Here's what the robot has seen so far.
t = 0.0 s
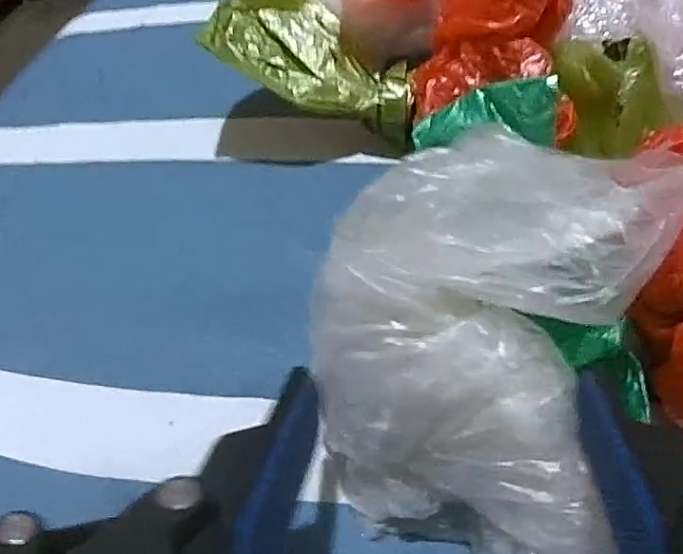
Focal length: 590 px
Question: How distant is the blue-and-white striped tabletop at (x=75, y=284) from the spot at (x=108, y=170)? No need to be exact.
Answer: 6 centimetres

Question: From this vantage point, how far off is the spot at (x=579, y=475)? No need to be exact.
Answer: 10 centimetres

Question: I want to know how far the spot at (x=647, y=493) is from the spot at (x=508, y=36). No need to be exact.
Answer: 16 centimetres

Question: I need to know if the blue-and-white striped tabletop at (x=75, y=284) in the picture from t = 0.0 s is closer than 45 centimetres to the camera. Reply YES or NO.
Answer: YES

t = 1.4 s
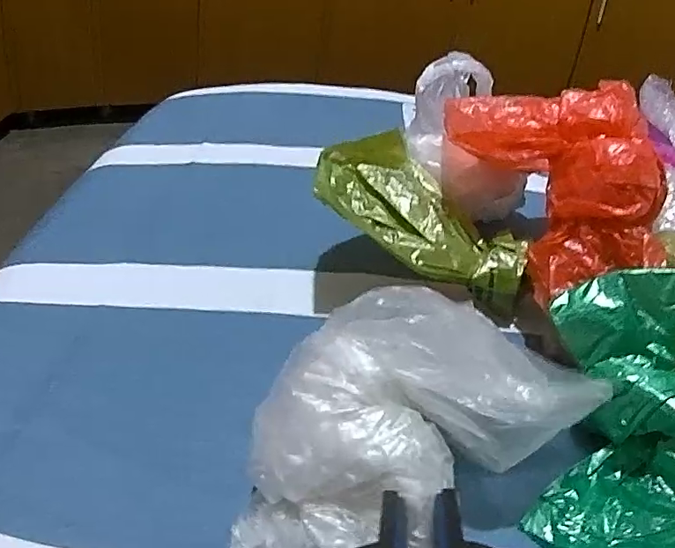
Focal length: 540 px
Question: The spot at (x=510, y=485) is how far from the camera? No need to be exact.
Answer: 15 centimetres

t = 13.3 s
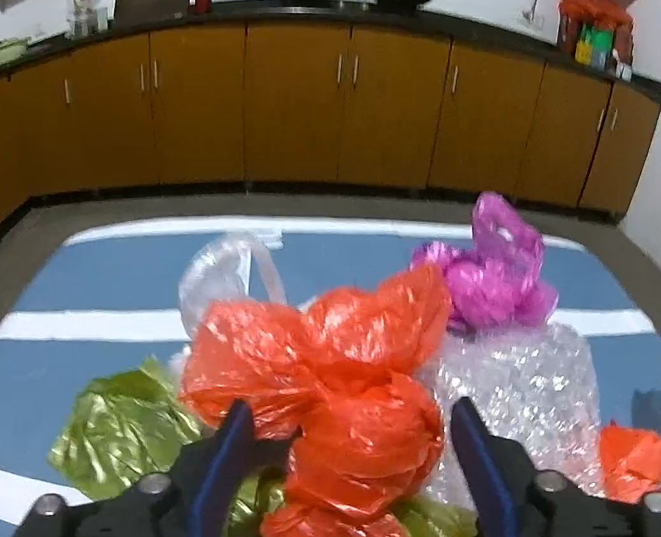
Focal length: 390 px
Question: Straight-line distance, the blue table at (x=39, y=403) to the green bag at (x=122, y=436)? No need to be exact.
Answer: 11 centimetres

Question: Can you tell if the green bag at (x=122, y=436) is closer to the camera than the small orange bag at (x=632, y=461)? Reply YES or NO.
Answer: NO

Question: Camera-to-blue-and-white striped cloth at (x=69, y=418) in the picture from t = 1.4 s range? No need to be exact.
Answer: 16 centimetres

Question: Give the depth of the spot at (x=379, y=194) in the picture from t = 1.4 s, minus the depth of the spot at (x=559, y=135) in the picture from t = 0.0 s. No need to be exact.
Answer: 5 centimetres

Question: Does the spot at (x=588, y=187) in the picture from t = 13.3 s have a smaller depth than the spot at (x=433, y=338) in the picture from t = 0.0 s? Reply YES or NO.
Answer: NO

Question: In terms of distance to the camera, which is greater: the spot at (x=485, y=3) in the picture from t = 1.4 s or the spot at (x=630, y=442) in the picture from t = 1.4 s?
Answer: the spot at (x=485, y=3) in the picture from t = 1.4 s

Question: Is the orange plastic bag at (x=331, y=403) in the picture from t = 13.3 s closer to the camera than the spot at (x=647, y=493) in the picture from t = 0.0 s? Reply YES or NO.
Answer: NO

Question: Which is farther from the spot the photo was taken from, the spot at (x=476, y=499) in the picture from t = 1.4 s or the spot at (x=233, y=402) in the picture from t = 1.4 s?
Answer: the spot at (x=233, y=402) in the picture from t = 1.4 s

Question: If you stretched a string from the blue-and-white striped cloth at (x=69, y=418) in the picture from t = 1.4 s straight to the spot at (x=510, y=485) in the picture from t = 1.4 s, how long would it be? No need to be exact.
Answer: 15 centimetres

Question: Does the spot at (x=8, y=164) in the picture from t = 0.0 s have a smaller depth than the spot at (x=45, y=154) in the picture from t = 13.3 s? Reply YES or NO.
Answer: YES

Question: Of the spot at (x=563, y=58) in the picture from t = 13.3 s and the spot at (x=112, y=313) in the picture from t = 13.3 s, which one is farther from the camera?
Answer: the spot at (x=563, y=58) in the picture from t = 13.3 s

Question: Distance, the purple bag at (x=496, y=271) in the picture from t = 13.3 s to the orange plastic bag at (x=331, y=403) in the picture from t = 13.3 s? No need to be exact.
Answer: 16 centimetres

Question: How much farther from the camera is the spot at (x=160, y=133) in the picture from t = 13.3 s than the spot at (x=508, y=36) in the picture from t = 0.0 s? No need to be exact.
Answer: 123 centimetres

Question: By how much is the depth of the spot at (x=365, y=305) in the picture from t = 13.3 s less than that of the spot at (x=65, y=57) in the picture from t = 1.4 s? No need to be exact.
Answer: 144 centimetres

